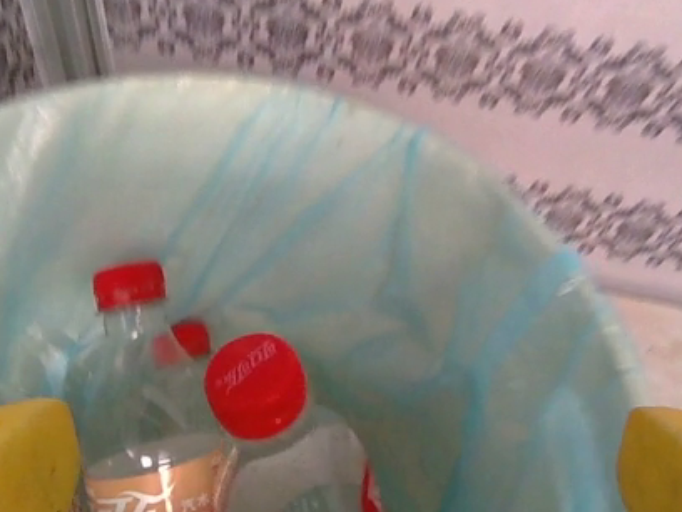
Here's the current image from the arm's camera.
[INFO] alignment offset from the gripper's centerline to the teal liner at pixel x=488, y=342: Right 2.0 inches; down 3.3 inches
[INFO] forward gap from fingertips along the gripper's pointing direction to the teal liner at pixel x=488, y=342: 4.9 inches
